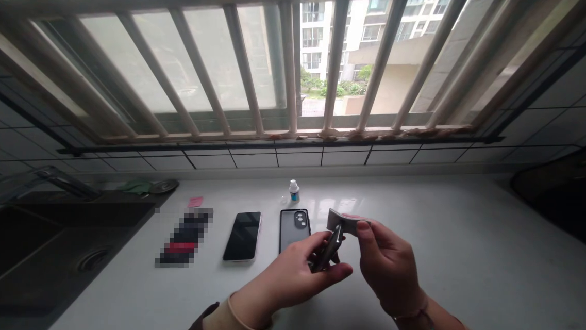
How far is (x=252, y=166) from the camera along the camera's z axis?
1.920ft

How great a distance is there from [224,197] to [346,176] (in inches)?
17.24

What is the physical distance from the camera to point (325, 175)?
60.8 cm

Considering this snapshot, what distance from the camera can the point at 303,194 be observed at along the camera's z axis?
565 mm

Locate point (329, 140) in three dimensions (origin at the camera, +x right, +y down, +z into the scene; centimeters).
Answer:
(11.1, -9.7, 50.0)

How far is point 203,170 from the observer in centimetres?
59.5

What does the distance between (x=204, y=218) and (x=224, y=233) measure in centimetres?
8.5

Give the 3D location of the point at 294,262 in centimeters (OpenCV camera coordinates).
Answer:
(0.2, 19.6, 25.1)

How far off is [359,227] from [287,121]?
15.46 inches

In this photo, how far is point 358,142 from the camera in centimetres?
51.1

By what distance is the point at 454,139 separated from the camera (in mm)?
501

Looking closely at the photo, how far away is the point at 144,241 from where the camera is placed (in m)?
0.399

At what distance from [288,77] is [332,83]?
0.106 m

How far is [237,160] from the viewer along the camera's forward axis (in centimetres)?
56.8

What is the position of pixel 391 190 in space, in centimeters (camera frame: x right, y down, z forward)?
(34.0, 11.5, 57.5)

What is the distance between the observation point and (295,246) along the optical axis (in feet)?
0.894
